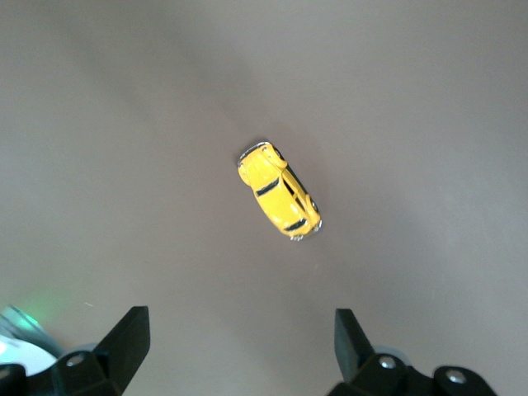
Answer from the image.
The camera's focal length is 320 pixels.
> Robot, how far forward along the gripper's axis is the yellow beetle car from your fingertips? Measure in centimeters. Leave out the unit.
15.9
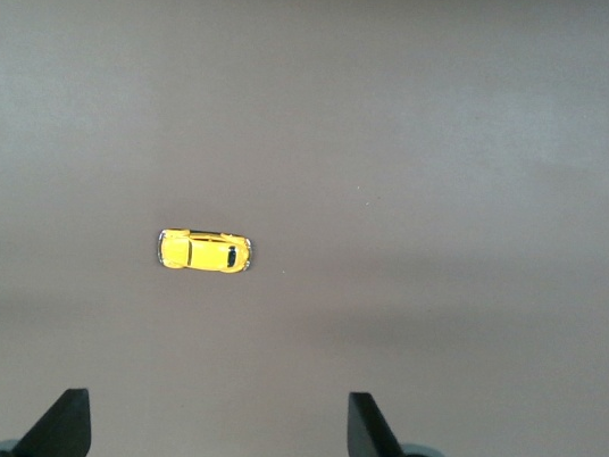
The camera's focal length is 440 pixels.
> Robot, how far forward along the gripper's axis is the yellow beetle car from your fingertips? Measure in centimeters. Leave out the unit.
35.8
